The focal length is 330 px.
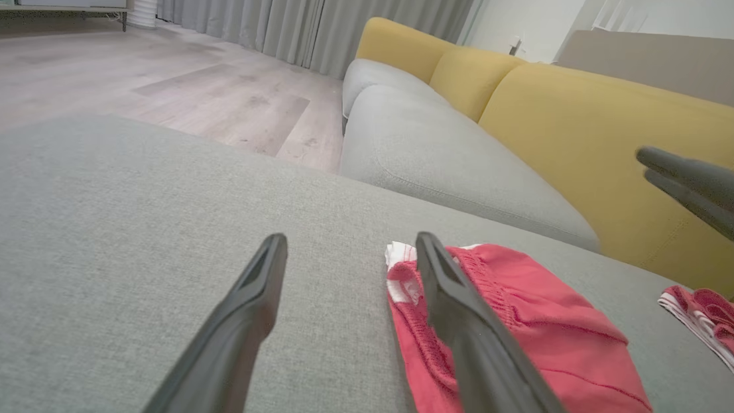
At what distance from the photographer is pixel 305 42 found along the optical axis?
3343 millimetres

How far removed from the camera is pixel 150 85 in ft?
4.986

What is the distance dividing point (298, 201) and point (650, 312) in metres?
0.417

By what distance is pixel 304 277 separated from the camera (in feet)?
0.764

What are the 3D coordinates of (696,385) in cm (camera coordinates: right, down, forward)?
(29.3, 15.9, 27.9)

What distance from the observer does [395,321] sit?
21.3cm

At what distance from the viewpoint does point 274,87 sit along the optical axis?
226.9 cm

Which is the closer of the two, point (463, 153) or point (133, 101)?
point (463, 153)

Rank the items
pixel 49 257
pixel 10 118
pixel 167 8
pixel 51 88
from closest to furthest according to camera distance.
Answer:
pixel 49 257, pixel 10 118, pixel 51 88, pixel 167 8

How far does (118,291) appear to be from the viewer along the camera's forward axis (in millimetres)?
176

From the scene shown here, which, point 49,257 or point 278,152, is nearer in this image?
point 49,257

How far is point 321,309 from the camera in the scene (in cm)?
21.4

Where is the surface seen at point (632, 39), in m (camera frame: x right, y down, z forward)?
(1.029, -0.650, 1.283)

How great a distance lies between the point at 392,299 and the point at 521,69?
153.3 cm

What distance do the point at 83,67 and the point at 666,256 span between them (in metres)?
2.247

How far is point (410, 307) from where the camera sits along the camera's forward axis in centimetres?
22.2

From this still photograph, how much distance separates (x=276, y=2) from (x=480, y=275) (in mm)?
3730
